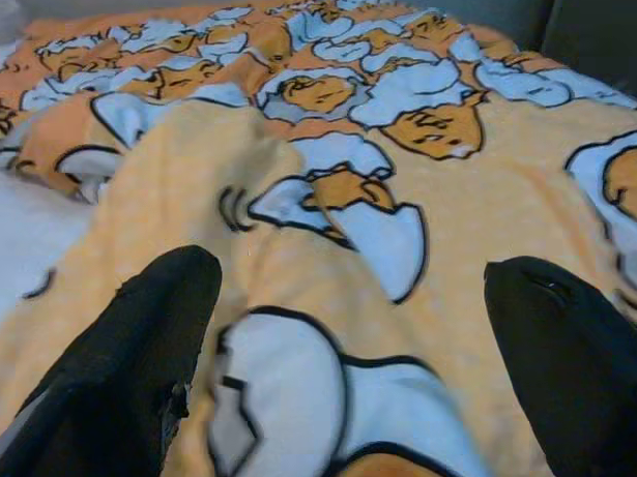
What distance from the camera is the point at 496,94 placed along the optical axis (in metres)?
0.540

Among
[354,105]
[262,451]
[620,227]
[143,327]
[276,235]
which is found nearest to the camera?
[143,327]

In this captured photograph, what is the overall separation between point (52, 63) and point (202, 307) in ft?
3.110

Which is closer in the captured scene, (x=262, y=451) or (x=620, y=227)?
(x=262, y=451)

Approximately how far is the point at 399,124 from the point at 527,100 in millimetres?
167

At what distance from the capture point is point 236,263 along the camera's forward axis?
291 millimetres

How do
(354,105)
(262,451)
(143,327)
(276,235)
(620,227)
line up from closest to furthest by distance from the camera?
(143,327) → (262,451) → (276,235) → (620,227) → (354,105)

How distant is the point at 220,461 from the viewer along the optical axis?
22.9cm

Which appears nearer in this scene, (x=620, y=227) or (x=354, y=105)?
(x=620, y=227)

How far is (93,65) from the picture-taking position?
0.791m

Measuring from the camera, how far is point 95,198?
1.406ft

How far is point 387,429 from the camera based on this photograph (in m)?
0.230

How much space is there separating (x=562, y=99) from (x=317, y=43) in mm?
445

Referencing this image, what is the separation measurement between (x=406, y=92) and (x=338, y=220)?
0.284 meters

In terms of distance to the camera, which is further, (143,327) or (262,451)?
(262,451)

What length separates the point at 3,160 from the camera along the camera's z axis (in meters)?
0.481

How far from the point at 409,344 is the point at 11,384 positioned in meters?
0.254

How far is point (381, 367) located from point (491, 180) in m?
0.243

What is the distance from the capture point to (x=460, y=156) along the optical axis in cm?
44.5

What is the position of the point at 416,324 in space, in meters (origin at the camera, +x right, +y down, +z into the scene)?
(0.069, 0.061, 0.300)

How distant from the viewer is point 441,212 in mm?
381

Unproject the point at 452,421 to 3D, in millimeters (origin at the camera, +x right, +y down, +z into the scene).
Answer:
(75, 103, 237)

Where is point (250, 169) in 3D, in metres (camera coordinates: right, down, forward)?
(-0.055, -0.056, 0.342)
